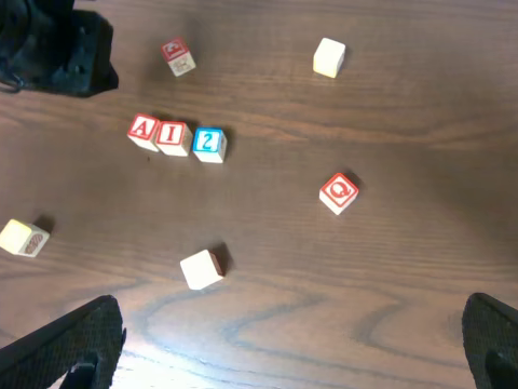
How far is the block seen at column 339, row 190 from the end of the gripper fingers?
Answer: 28.6 cm
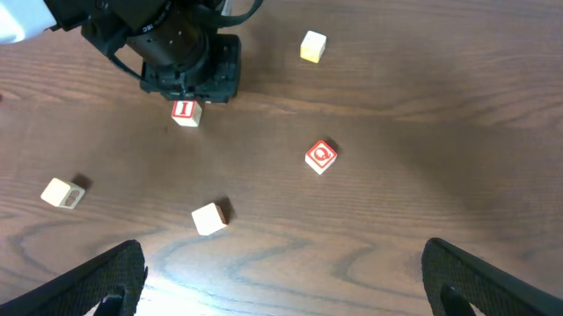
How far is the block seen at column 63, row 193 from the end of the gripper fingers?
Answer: 40.2 cm
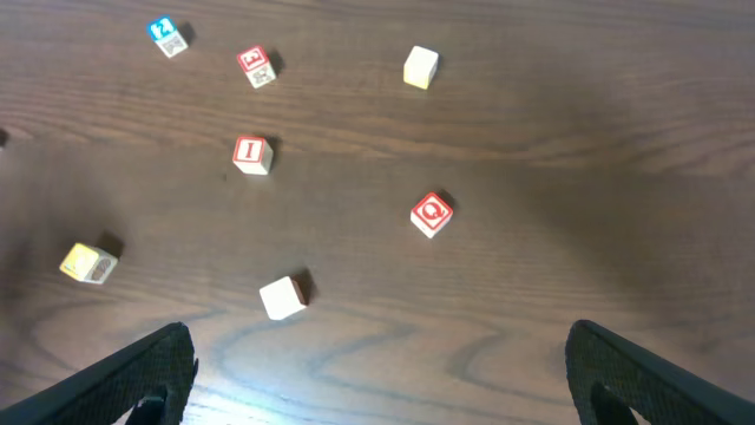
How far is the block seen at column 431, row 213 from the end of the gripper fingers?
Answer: 28.8 cm
